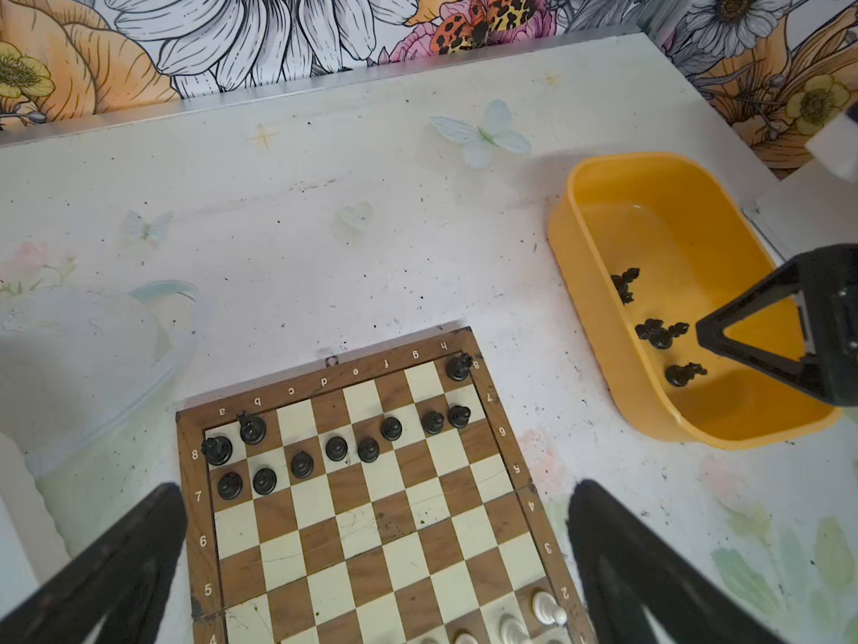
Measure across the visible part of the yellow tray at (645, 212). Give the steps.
Actual span ≈ 17.1 cm
Edge pixels: (591, 345), (773, 263)
Span in pixels = √((773 - 591)² + (345 - 263)²) = 200 px
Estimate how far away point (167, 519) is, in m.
0.09
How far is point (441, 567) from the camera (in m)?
0.27
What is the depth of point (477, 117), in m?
0.48
